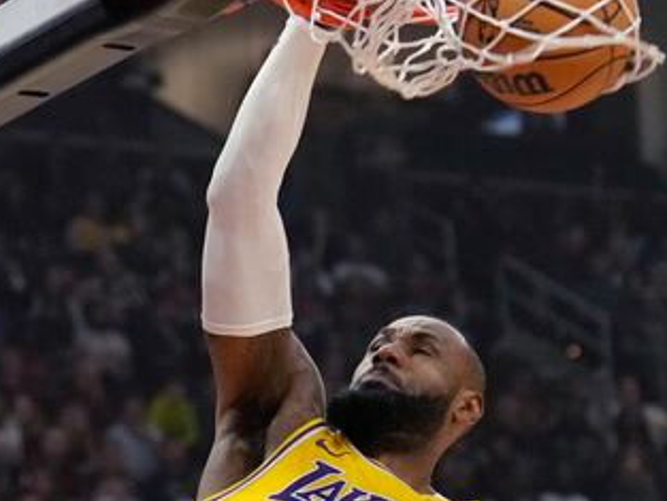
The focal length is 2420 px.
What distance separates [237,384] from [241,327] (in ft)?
0.47

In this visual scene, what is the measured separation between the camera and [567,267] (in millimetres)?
16275

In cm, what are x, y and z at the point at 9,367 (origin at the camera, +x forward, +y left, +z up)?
(1256, 167, -60)

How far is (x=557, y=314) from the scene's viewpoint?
16.2m

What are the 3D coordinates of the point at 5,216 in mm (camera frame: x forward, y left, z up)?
(14057, 1893, 197)

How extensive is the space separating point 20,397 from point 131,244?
224 cm

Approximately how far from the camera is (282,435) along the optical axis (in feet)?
14.5

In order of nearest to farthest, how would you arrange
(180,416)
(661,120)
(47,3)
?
1. (47,3)
2. (180,416)
3. (661,120)

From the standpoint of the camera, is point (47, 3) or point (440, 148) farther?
point (440, 148)

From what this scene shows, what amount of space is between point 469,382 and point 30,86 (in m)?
1.18

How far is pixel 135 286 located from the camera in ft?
45.4

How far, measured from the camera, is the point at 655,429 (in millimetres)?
14755

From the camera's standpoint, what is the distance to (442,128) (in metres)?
17.4

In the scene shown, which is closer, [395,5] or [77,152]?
[395,5]

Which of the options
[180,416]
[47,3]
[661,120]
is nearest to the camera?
[47,3]

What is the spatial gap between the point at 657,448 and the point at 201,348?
292 centimetres

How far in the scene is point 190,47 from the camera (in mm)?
17705

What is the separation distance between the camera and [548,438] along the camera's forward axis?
14129 millimetres

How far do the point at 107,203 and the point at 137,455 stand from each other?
275 centimetres

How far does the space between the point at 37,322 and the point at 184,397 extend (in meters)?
0.91

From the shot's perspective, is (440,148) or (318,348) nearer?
(318,348)

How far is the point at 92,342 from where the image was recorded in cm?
1312

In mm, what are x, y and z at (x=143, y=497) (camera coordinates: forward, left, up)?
(11996, 936, -1221)
